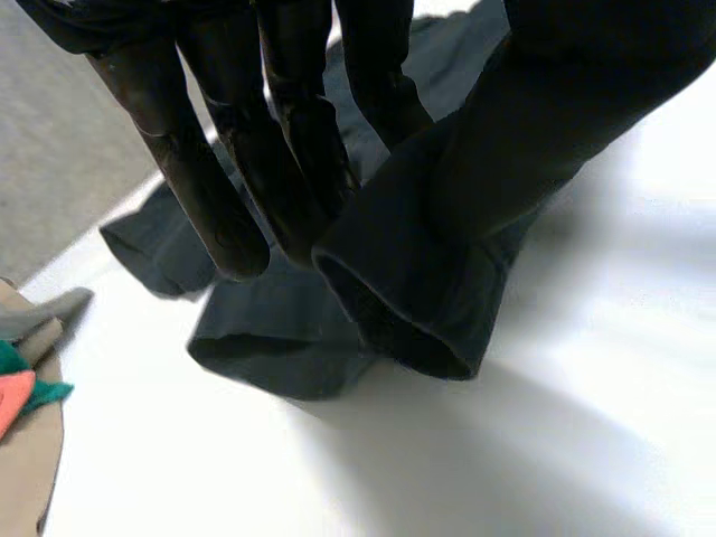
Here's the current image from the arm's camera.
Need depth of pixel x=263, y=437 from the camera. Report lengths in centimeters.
Pixel x=263, y=437 sits about 22.8 centimeters away.
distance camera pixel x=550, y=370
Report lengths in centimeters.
Close to 18.9 centimeters.
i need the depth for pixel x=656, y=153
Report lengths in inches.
Close to 9.7 inches.
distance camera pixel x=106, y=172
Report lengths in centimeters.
It's roughly 70.2 centimeters from the lens.
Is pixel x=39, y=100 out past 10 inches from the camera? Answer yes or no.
Yes.
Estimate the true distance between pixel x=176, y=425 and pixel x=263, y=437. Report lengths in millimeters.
Straight line: 68 millimeters.
